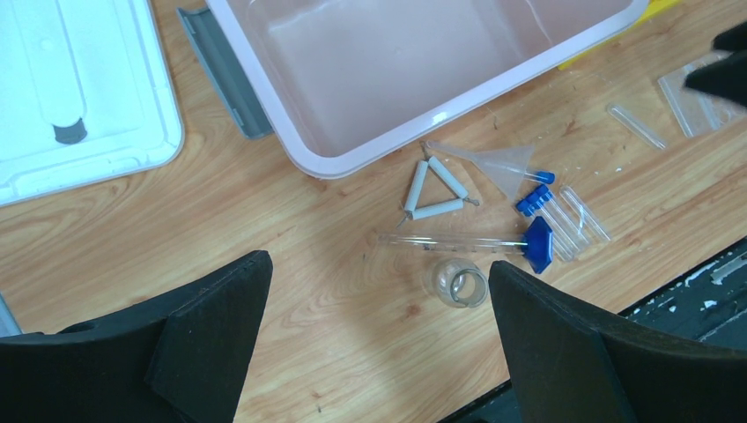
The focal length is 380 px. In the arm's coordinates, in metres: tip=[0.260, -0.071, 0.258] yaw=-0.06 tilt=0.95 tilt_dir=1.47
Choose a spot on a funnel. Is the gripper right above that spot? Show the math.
Funnel: pixel (501, 163)
Going straight down, the gripper lands at: (367, 251)
Gap right in the image ≈ 0.134 m
Gap up in the image ≈ 0.092 m
Image right, in the arm's axes = (cos(yaw), sin(yaw)) = (cos(-0.06), sin(-0.06)) = (0.998, -0.060)
Image up, in the arm's axes = (-sin(yaw), cos(yaw)) = (0.060, 0.998)
Move = gap right · image right + gap up · image up = 0.134 · (0.998, -0.060) + 0.092 · (0.060, 0.998) = (0.139, 0.084) m
New position = tip + move = (0.260, -0.071) + (0.139, 0.084) = (0.399, 0.013) m
Distance to move = √(0.139² + 0.084²) = 0.162 m
Lined up (within 0.02 m)? 0.162 ≥ 0.02, so no
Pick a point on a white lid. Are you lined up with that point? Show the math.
White lid: pixel (84, 74)
Going straight down, the gripper lands at: (367, 251)
Gap right in the image ≈ -0.289 m
Gap up in the image ≈ 0.171 m
Image right, in the arm's axes = (cos(yaw), sin(yaw)) = (cos(-0.06), sin(-0.06)) = (0.998, -0.060)
Image up, in the arm's axes = (-sin(yaw), cos(yaw)) = (0.060, 0.998)
Move = gap right · image right + gap up · image up = -0.289 · (0.998, -0.060) + 0.171 · (0.060, 0.998) = (-0.278, 0.188) m
New position = tip + move = (0.260, -0.071) + (-0.278, 0.188) = (-0.018, 0.117) m
Distance to move = √((-0.278)² + 0.188²) = 0.336 m
Lined up (within 0.02 m)? 0.336 ≥ 0.02, so no
